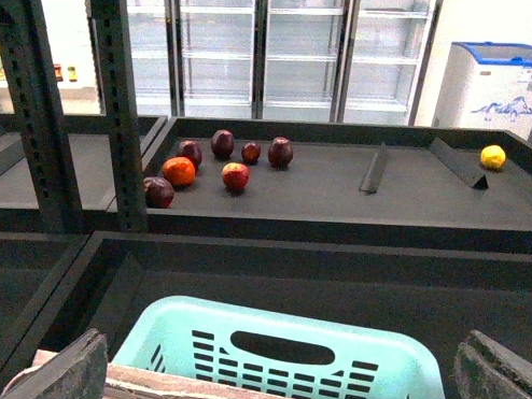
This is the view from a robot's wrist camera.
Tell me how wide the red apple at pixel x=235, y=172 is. About 7.6 centimeters.
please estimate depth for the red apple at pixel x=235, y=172 About 119.8 centimeters.
